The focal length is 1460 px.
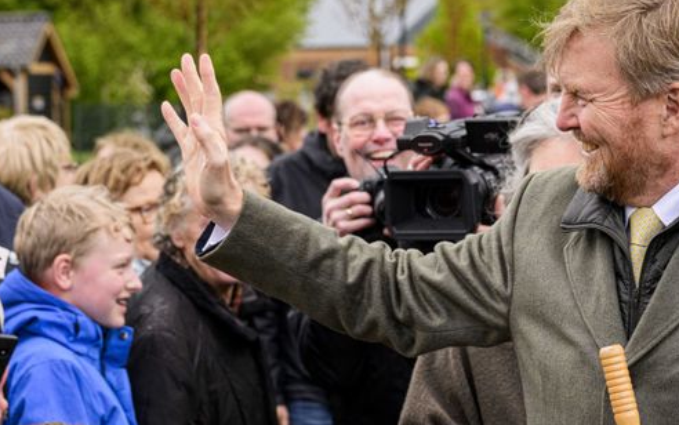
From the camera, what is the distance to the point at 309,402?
6078 millimetres

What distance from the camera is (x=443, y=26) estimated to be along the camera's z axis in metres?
54.0

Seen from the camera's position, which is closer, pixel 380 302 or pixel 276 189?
pixel 380 302

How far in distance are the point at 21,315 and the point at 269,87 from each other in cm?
4889

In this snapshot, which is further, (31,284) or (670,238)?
(31,284)

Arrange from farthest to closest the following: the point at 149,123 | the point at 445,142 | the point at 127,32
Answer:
the point at 127,32 > the point at 149,123 > the point at 445,142

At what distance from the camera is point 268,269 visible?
121 inches

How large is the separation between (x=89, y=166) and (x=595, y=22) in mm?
3726

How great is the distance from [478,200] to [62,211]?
1439 mm

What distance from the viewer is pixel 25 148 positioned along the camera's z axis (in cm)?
678

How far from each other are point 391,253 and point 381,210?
1.07 metres

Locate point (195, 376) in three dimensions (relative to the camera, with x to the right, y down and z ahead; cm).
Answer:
(-50, 57, 503)

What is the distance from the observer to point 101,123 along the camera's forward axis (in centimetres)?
4914

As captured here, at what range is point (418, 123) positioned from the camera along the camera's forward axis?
432 centimetres

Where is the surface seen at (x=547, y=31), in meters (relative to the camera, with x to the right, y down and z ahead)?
(0.45, -0.39, 3.17)

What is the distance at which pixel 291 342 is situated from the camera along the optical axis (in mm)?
6093

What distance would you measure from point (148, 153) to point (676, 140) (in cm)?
375

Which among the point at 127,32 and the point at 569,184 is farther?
the point at 127,32

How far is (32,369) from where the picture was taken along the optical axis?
4441mm

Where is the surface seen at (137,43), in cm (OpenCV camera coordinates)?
(-741, -620, 5357)

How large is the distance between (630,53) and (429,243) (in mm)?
1262

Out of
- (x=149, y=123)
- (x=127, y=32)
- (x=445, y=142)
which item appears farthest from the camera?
(x=127, y=32)

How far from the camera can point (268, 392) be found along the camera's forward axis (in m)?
5.36
